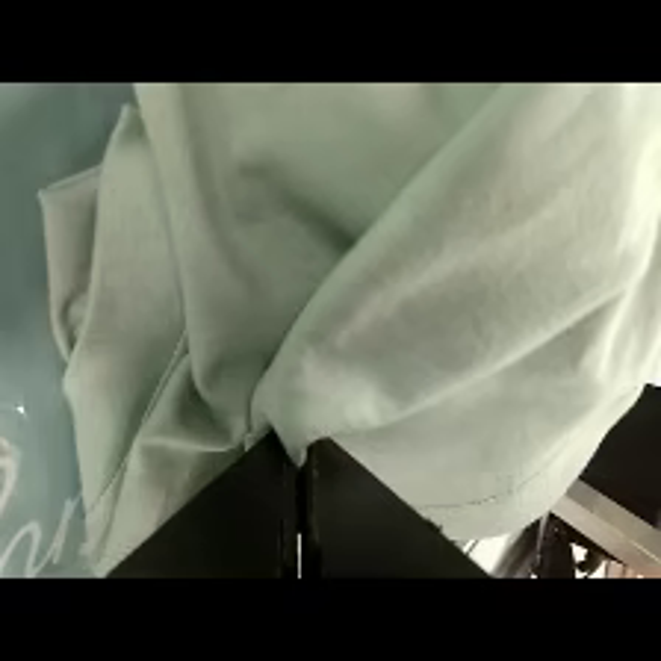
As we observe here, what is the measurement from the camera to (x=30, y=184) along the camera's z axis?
0.485ft

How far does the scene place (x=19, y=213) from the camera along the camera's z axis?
0.148 metres

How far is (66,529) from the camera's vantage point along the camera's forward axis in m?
0.185

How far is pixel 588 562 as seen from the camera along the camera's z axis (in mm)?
560

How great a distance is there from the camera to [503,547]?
52.0 centimetres

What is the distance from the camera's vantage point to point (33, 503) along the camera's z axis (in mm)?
175
